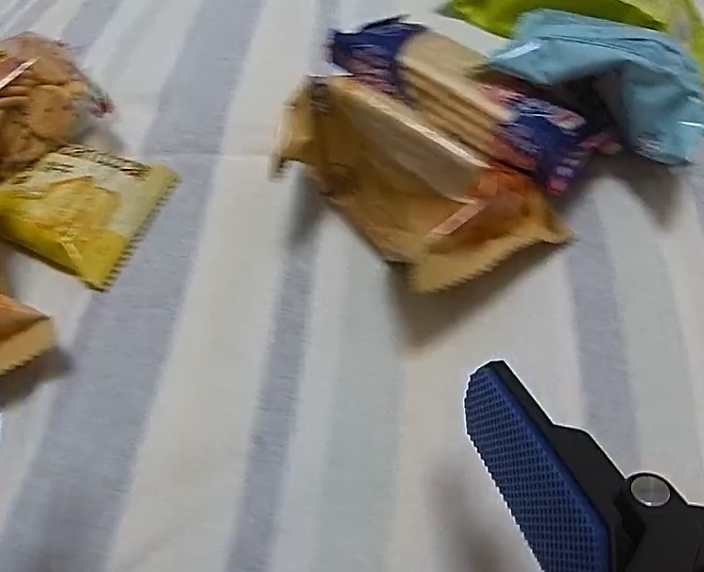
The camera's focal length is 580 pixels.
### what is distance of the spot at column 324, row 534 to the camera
14.5 centimeters

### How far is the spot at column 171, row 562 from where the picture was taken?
13.8 centimeters

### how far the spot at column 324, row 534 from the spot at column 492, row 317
8.3 centimeters

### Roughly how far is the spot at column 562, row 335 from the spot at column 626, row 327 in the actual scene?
2.4 centimeters

